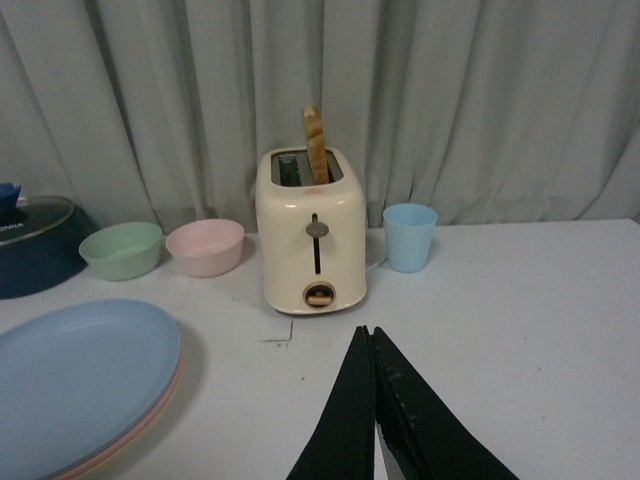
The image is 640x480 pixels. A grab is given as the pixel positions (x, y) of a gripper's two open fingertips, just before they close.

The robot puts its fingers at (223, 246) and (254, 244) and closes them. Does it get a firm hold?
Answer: No

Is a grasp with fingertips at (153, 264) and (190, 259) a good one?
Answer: Yes

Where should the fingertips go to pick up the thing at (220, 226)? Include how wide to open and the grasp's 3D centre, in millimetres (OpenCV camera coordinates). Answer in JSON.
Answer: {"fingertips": [[159, 270], [192, 253]], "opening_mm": 60, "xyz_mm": [-220, 26, 606]}

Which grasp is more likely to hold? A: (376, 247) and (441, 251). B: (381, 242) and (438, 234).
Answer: B

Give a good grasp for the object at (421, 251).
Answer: [[380, 238], [438, 239]]

